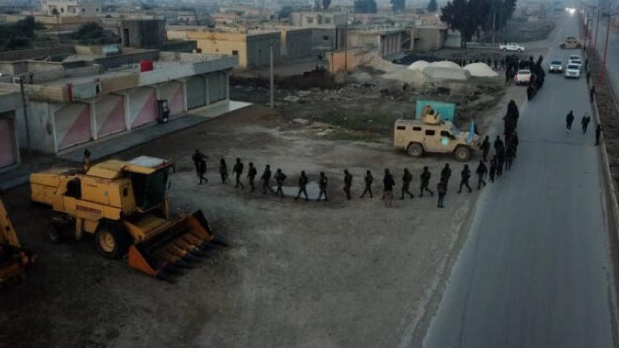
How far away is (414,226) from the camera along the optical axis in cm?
1777

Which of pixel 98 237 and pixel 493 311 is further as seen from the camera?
pixel 98 237

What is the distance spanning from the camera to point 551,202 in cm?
1978

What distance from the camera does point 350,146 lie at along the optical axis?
28.1m

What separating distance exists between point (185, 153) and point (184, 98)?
8.95 m

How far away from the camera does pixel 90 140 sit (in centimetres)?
2799

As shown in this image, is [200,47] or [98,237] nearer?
[98,237]

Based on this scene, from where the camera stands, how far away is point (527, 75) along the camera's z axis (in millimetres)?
46898

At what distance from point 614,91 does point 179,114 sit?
107ft

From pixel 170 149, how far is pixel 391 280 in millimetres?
16310

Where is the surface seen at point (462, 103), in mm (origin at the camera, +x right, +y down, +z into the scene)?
(10388, -4797, 40207)

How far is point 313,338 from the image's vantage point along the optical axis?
11.8m

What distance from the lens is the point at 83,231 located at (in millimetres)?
16124

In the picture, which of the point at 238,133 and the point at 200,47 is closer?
the point at 238,133

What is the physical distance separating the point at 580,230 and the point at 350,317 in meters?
8.62

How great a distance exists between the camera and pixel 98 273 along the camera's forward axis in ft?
47.9

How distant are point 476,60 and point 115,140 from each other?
5016 cm

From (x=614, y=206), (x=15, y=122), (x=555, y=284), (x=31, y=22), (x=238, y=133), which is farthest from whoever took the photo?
(x=31, y=22)

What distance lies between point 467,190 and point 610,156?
8.99 metres

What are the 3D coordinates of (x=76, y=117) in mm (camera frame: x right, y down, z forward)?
(-10604, -2582, 26952)

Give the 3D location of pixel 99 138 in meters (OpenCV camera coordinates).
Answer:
(-10.10, -1.73, 28.46)

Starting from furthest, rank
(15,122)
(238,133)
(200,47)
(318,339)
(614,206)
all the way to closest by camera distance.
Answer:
(200,47) > (238,133) > (15,122) > (614,206) > (318,339)

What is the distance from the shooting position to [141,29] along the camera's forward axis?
42.9 meters
